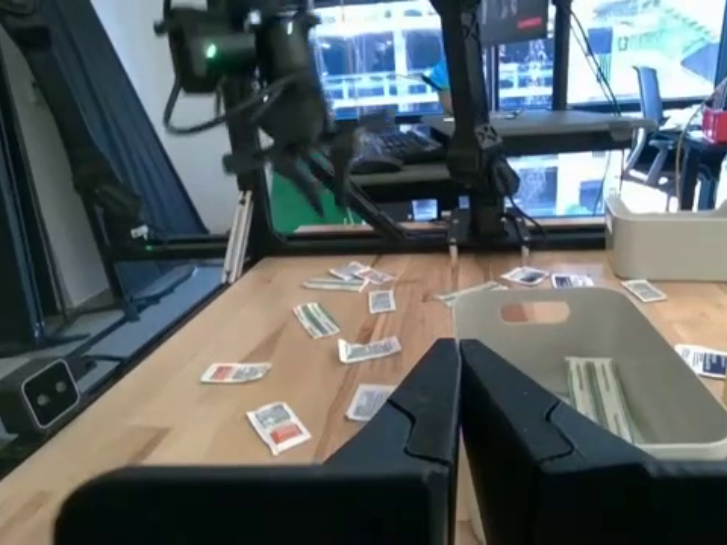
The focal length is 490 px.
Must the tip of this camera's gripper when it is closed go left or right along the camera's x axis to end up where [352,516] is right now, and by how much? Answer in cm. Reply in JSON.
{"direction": "left", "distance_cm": 2.4}

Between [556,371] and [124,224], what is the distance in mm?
747

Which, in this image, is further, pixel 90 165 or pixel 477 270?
pixel 90 165

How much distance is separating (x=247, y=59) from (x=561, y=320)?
38.8 cm

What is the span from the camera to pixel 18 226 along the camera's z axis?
2.447m

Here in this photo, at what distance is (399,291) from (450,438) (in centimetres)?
56.8

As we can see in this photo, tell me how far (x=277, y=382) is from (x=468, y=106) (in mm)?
441

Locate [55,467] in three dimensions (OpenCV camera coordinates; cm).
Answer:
(-22.4, 14.3, 38.3)

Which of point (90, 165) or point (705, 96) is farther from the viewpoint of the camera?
point (705, 96)

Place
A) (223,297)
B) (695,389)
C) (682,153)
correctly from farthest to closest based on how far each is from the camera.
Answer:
(682,153) > (223,297) > (695,389)

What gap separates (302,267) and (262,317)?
16.8 cm

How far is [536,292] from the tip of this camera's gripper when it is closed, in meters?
0.313

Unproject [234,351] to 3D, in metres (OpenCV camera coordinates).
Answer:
(-0.131, 0.082, 0.522)

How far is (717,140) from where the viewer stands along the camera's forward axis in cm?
201.8

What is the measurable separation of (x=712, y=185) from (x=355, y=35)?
7.765ft

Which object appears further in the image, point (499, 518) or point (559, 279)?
point (559, 279)

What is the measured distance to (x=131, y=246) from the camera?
34.86 inches

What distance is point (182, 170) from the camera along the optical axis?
3364 millimetres

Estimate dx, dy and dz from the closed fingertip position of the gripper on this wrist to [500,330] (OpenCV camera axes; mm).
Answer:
(93, 30, 297)

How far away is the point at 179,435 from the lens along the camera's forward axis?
40.1 cm

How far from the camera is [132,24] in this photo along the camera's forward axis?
2973 mm

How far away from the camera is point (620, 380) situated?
0.360m

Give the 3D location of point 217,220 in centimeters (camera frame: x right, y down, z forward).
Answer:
(-97.7, -35.4, 346.0)

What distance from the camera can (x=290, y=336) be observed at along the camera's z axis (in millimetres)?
542

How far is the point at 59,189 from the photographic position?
2.686 metres

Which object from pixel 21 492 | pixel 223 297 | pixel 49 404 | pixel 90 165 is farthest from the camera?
pixel 90 165

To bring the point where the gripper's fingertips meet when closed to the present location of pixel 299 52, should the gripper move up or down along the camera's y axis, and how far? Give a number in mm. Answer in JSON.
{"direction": "up", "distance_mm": 238}
